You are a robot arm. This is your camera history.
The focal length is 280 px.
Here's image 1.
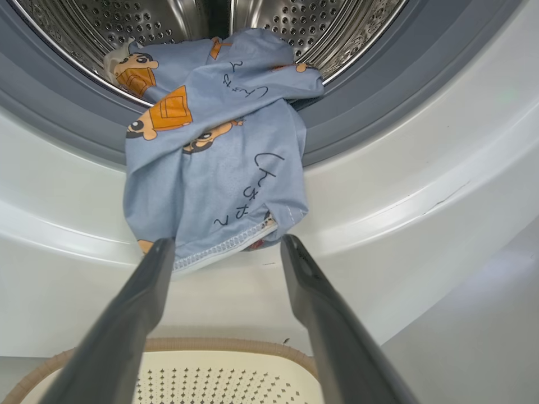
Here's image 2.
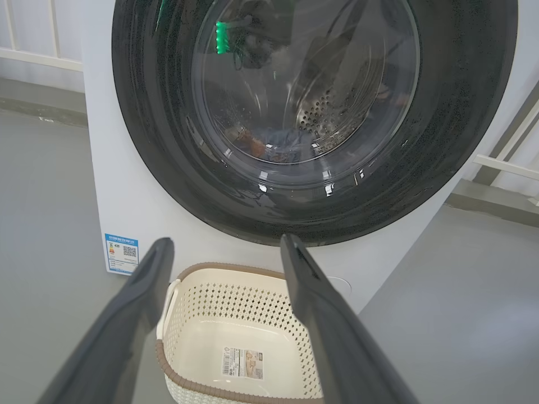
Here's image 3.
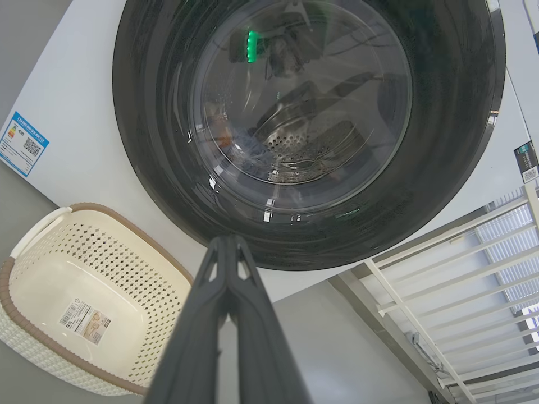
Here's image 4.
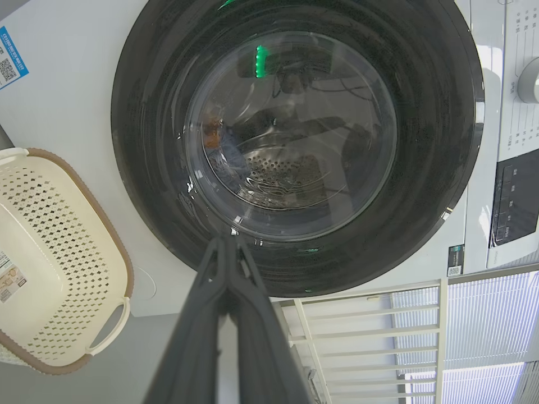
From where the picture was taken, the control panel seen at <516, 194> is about 404 millimeters away.
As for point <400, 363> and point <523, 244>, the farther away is point <400, 363>.
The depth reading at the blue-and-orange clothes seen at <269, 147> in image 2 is 413 millimeters.
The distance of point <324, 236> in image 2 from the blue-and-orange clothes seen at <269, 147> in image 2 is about 152 millimeters.
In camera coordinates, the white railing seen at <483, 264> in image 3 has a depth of 1283 millimeters.
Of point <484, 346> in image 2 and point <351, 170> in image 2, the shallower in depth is point <351, 170> in image 2.
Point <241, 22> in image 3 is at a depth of 305 millimeters.
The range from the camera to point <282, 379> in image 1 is 258 millimeters.
